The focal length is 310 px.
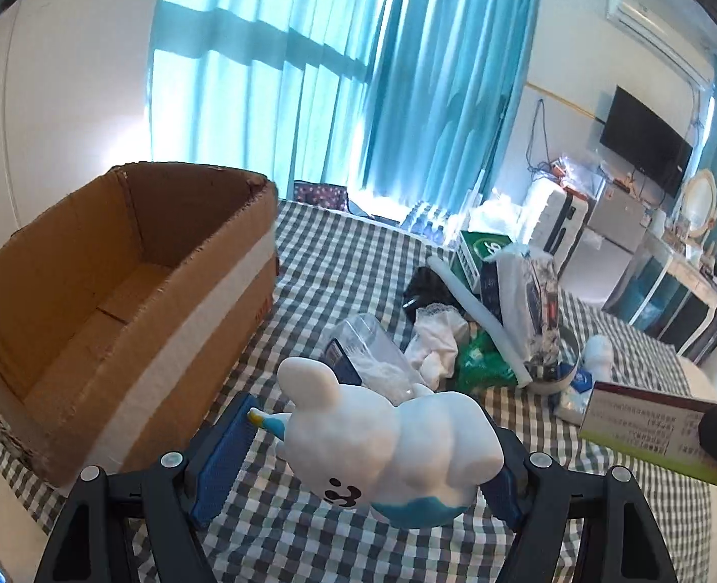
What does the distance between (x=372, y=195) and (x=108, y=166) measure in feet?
5.918

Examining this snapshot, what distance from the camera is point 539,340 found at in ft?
0.836

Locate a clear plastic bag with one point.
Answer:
(367, 344)

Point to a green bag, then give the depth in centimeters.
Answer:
[484, 359], 26.8 centimeters

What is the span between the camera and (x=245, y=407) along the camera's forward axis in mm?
97

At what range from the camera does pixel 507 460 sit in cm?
6.9

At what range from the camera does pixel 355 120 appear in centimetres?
173.3

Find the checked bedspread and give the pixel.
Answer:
(317, 551)

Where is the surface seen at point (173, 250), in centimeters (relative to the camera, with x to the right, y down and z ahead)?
(-22.0, -5.3, 32.2)

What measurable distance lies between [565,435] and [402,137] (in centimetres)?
195.2

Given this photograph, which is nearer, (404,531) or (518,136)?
(404,531)

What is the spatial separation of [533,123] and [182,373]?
2014 millimetres

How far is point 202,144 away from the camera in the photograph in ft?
2.574

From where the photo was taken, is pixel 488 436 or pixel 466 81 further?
pixel 466 81

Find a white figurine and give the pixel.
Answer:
(393, 440)

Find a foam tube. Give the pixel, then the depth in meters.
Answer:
[474, 308], 0.306 meters

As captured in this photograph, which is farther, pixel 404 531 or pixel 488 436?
pixel 404 531

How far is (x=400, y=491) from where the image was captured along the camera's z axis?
2.72 inches

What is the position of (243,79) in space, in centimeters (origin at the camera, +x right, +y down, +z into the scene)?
(-35.3, -67.4, 76.2)

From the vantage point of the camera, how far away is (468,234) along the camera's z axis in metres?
0.371

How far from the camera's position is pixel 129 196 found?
0.283 m

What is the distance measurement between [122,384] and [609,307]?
243.5 centimetres
